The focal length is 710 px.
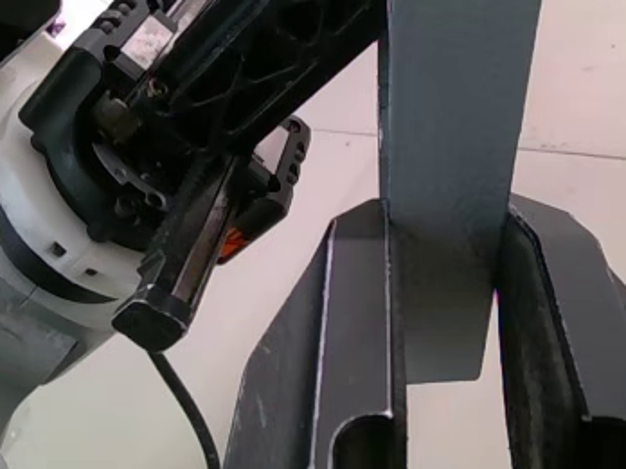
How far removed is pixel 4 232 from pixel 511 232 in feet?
0.492

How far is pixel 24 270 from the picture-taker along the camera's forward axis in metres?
0.195

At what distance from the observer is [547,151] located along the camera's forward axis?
1.148 feet

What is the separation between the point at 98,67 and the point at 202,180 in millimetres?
33

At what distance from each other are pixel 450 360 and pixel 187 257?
5.7 cm

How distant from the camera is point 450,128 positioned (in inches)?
3.10

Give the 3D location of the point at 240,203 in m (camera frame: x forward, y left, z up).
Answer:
(0.157, 0.016, 0.007)

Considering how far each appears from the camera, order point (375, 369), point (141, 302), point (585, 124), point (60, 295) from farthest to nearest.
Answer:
point (585, 124)
point (60, 295)
point (141, 302)
point (375, 369)

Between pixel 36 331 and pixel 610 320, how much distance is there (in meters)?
0.177

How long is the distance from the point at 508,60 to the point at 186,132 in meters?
0.094

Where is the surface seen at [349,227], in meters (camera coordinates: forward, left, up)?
(0.087, -0.004, 0.001)

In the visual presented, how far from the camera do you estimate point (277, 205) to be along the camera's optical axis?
0.162m

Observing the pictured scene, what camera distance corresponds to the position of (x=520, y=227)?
0.273 feet

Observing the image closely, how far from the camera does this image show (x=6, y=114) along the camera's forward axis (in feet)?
0.544

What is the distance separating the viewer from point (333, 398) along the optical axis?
62 millimetres

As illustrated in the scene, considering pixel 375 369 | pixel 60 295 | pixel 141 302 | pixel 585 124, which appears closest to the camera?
pixel 375 369

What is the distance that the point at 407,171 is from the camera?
0.082 metres

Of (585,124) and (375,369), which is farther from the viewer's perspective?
(585,124)

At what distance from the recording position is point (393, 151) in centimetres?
8.1

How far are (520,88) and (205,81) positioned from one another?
8.5 cm

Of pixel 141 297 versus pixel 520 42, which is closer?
pixel 520 42

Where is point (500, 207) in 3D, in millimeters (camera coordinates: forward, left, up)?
(85, -23, 3)
